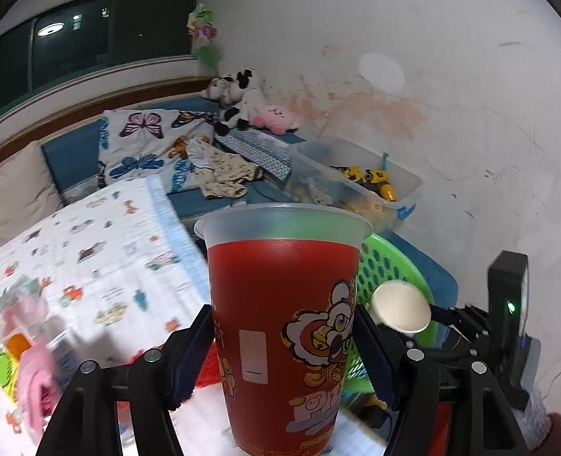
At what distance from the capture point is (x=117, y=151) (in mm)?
854

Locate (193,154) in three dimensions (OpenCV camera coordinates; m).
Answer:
(-0.388, -0.334, 1.002)

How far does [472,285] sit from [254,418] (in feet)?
3.254

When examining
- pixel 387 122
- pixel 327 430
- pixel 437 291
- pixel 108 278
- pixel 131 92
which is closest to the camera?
pixel 327 430

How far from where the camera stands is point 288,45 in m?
0.939

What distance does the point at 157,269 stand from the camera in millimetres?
285

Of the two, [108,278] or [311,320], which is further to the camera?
[108,278]

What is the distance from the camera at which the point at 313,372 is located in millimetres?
78

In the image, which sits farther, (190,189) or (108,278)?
(190,189)

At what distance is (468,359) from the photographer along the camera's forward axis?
4.86 inches

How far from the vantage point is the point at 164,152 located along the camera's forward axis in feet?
3.206

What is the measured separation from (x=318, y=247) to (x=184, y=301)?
22.4cm

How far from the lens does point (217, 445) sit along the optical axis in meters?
0.139

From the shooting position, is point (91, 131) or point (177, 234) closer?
point (177, 234)

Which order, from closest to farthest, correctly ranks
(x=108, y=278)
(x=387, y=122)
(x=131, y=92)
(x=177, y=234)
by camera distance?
(x=108, y=278) < (x=177, y=234) < (x=387, y=122) < (x=131, y=92)

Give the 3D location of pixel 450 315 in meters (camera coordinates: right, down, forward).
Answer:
(0.187, 0.092, 0.203)

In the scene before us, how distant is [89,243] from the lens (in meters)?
0.303

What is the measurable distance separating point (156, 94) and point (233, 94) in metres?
0.529

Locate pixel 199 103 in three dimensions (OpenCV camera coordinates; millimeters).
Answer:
(-440, -689, 1143)

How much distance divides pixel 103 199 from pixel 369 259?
53.4 cm

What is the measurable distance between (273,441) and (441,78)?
0.932 metres

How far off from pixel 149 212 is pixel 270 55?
1.127 meters

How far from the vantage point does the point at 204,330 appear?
3.64 inches
